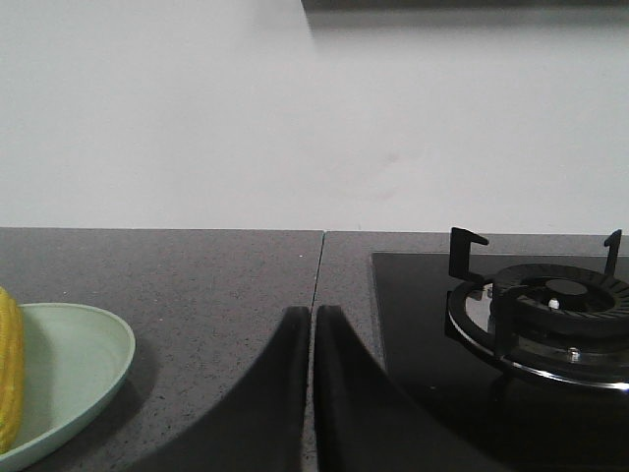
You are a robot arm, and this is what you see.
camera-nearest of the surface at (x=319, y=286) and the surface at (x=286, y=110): the surface at (x=319, y=286)
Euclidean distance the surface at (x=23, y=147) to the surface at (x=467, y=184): 0.60 m
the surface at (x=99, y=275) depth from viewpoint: 0.53 m
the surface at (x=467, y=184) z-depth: 0.65 m
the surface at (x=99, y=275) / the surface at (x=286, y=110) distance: 0.29 m
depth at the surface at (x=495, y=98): 0.61 m
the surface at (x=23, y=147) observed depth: 0.66 m
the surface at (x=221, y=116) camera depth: 0.63 m
